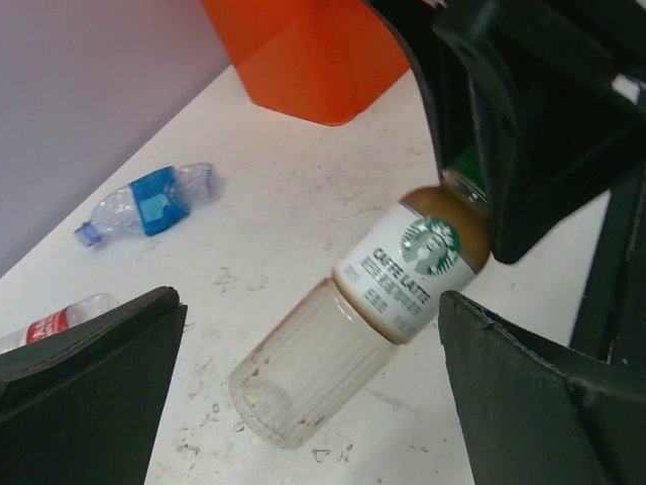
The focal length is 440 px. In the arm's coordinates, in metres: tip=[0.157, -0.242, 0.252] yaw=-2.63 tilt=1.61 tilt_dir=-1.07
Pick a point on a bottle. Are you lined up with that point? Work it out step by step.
Bottle: at (418, 257)
Spot straight below the gripper: (349, 385)
Error right in the image ≈ 0.039 m
Error up in the image ≈ 0.037 m
Image right, in the arm's axes = (cos(yaw), sin(yaw)) = (cos(-2.63), sin(-2.63)) = (-0.872, -0.490)
Image up, in the arm's axes = (-sin(yaw), cos(yaw)) = (0.490, -0.872)
Move = error right × image right + error up × image up = 0.039 × (-0.872, -0.490) + 0.037 × (0.490, -0.872) = (-0.016, -0.051) m
Target = tip + move = (0.157, -0.242) + (-0.016, -0.051) = (0.141, -0.293) m
Length of the move = √((-0.016)² + (-0.051)²) = 0.053 m
Lined up (within 0.02 m)? 0.053 ≥ 0.02, so no
